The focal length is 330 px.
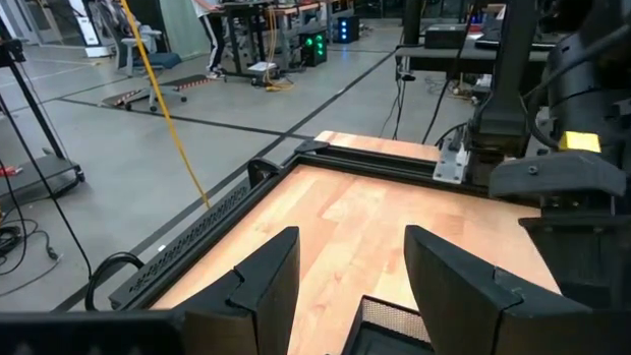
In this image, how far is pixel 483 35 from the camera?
976 millimetres

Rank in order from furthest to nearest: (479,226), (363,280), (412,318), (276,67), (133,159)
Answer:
(276,67), (133,159), (479,226), (363,280), (412,318)

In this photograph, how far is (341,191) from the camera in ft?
2.044

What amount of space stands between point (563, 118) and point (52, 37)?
728.1 cm

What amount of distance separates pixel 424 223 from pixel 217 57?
4872mm

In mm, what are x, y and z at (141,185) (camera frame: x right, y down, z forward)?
(-1264, 59, 2401)

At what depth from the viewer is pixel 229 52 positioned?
517.3cm

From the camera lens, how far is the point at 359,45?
583.9 cm

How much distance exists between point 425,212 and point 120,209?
2.184 meters

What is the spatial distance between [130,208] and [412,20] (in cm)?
202.6

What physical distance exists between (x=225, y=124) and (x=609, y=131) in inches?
131.14

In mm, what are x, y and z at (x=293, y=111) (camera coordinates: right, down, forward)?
(-232, -703, 3514)

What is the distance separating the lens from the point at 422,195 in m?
0.594

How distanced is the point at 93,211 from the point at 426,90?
3344 mm

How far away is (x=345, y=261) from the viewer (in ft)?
1.545

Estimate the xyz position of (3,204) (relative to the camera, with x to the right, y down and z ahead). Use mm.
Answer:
(-2159, 190, 2281)

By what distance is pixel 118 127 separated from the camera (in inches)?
134.85

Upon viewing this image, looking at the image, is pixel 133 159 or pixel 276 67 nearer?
pixel 133 159

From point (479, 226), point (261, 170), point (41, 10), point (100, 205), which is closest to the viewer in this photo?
point (479, 226)

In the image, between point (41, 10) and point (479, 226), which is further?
point (41, 10)

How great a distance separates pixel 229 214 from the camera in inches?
21.99

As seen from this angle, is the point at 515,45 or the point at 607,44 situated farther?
the point at 515,45

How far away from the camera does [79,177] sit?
2477mm
